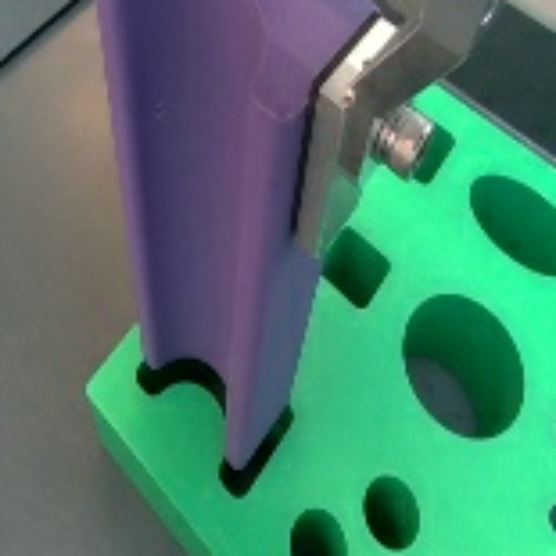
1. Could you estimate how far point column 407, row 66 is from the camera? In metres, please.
About 0.102 metres.
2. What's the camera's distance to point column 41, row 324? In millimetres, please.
I'd estimate 299 millimetres.
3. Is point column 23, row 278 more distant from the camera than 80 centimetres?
nope
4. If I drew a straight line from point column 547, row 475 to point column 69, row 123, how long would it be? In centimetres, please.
Close to 30.4 centimetres.
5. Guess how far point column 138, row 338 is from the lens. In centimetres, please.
Depth: 25.0 centimetres.
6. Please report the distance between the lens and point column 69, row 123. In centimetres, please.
Looks like 35.8 centimetres.
